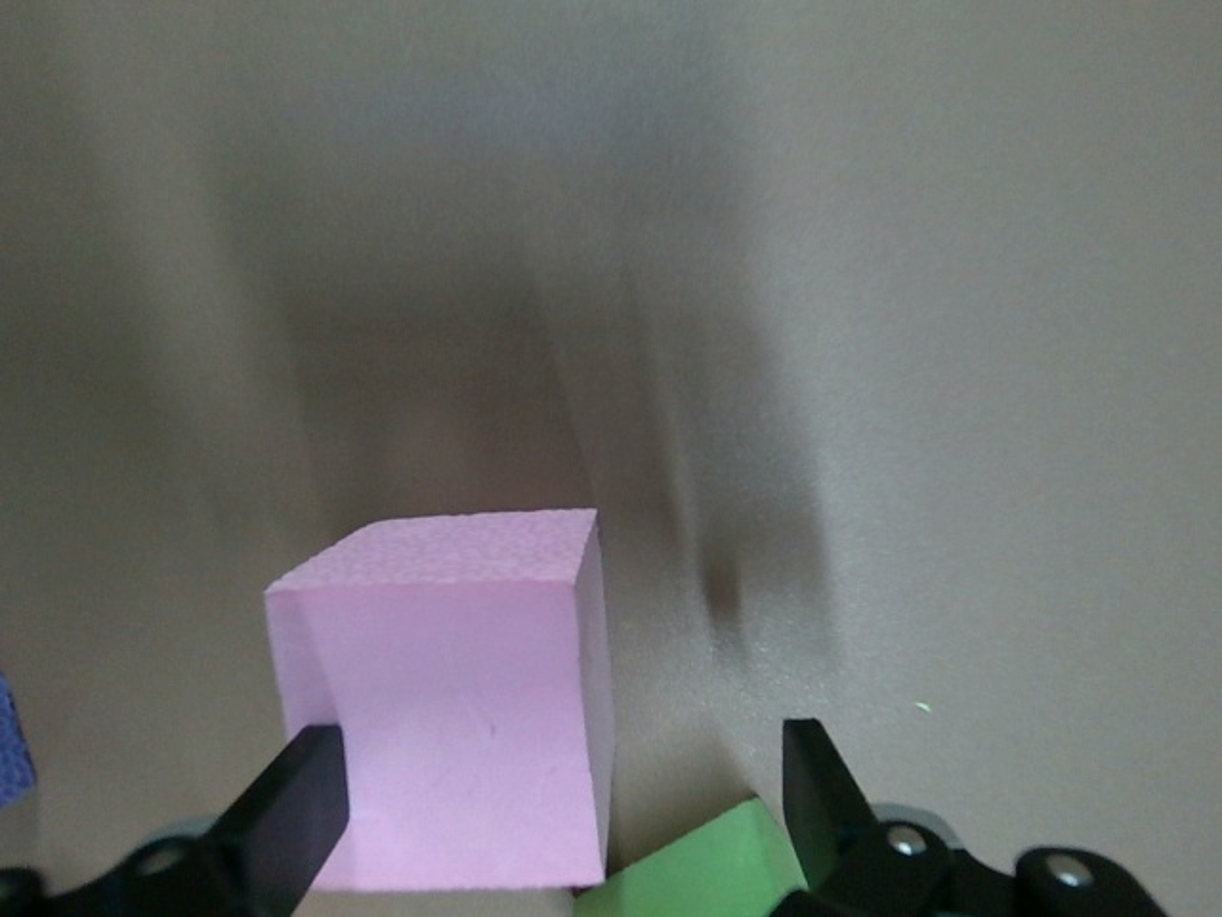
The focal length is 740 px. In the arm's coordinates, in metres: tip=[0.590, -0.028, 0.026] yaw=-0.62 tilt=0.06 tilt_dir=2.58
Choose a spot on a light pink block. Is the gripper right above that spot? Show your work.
Light pink block: at (457, 698)
Going straight down, the gripper lands at: (566, 730)
Offset right in the image ~ -0.016 m
Offset up in the image ~ 0.021 m
Image right, in the arm's axes = (cos(yaw), sin(yaw)) = (cos(-0.62), sin(-0.62)) = (0.814, -0.581)
Image up, in the arm's axes = (-sin(yaw), cos(yaw)) = (0.581, 0.814)
Move = offset right * image right + offset up * image up = -0.016 * (0.814, -0.581) + 0.021 * (0.581, 0.814) = (-0.001, 0.026) m
Goal = tip + move = (0.590, -0.028) + (-0.001, 0.026) = (0.589, -0.002) m
Length of the move = sqrt((-0.001)**2 + 0.026**2) = 0.026 m
Lined up (within 0.02 m)? 0.026 >= 0.02, so no
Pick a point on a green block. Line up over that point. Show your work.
Green block: at (695, 864)
Going straight down, the gripper lands at: (566, 730)
Offset right in the image ~ 0.030 m
Offset up in the image ~ -0.046 m
Image right, in the arm's axes = (cos(yaw), sin(yaw)) = (cos(-0.62), sin(-0.62)) = (0.814, -0.581)
Image up, in the arm's axes = (-sin(yaw), cos(yaw)) = (0.581, 0.814)
Move = offset right * image right + offset up * image up = 0.030 * (0.814, -0.581) + (-0.046) * (0.581, 0.814) = (-0.002, -0.055) m
Goal = tip + move = (0.590, -0.028) + (-0.002, -0.055) = (0.588, -0.083) m
Length of the move = sqrt((-0.002)**2 + (-0.055)**2) = 0.055 m
Lined up to begin with (within 0.02 m)? 0.055 >= 0.02, so no
